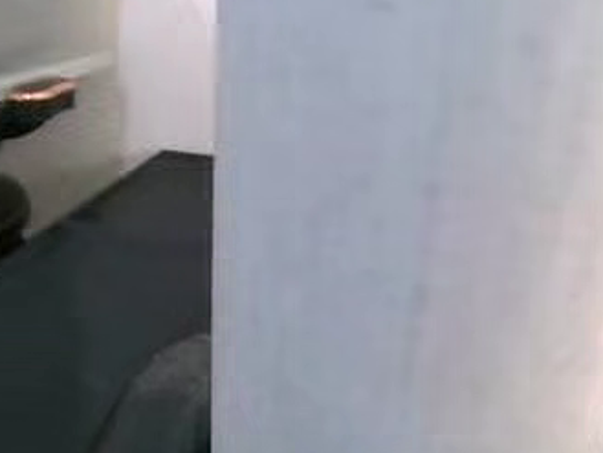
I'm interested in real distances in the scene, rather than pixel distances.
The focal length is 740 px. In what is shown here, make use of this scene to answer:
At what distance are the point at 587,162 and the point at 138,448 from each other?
44 millimetres

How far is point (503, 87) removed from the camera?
2.02 inches

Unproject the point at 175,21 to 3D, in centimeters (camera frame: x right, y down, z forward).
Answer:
(-12.2, -19.8, 73.5)

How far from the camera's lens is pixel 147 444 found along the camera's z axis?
6.5cm

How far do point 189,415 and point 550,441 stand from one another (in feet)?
0.105

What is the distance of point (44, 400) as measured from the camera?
0.342m

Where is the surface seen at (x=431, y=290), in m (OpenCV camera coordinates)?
(0.009, 0.005, 0.052)

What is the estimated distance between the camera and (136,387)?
0.239 ft

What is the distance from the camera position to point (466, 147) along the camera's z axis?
51 mm

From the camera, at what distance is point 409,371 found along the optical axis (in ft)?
0.172

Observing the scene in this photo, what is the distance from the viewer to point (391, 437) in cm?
5.3

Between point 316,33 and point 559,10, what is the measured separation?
0.054ft

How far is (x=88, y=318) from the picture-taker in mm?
414

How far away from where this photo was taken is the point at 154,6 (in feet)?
2.407

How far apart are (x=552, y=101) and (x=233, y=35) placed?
2.4 cm

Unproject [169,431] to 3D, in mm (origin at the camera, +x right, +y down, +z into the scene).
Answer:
(-12, 19, 66)
